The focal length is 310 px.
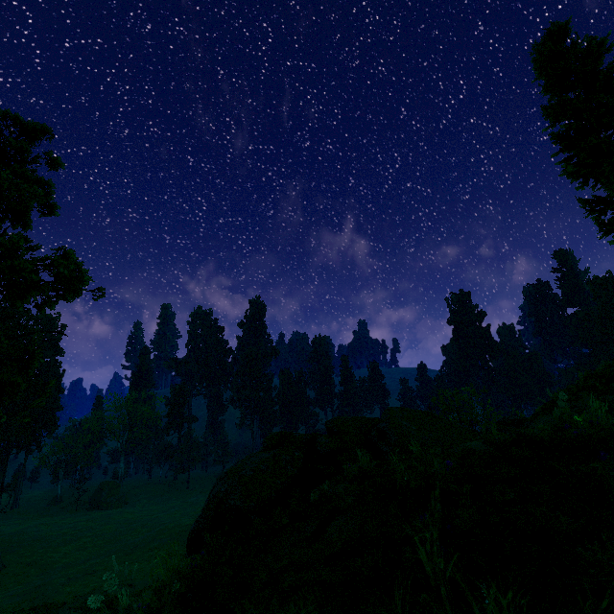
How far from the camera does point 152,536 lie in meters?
39.2

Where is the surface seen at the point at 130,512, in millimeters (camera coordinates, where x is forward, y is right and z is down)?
(58438, -33510, 39171)

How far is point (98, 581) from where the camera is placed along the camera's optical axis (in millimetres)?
28562

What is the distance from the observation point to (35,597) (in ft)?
85.1

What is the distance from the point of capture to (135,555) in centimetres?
3494

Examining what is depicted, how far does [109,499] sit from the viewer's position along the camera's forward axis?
2542 inches

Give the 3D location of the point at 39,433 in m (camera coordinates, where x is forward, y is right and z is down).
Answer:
(70.56, -61.41, 29.00)

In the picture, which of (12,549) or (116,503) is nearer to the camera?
(12,549)

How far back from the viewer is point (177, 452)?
3088 inches

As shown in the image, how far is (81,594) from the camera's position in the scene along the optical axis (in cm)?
2588

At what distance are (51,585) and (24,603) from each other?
3.37 meters

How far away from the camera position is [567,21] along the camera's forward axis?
15.5m

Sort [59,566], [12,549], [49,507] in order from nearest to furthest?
[59,566], [12,549], [49,507]

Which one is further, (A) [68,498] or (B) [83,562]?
(A) [68,498]

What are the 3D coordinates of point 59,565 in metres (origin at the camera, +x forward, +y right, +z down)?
(34.50, -27.87, 29.06)

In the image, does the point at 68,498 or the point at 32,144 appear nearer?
the point at 32,144

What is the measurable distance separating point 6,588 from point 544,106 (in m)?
57.3

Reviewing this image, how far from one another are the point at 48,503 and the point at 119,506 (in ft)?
53.7

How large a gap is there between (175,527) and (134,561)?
8.19 meters

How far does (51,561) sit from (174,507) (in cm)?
2936

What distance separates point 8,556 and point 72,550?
691cm

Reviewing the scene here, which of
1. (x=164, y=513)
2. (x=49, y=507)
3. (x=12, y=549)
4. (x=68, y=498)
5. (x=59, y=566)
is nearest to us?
(x=59, y=566)

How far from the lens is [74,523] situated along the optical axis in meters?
52.1
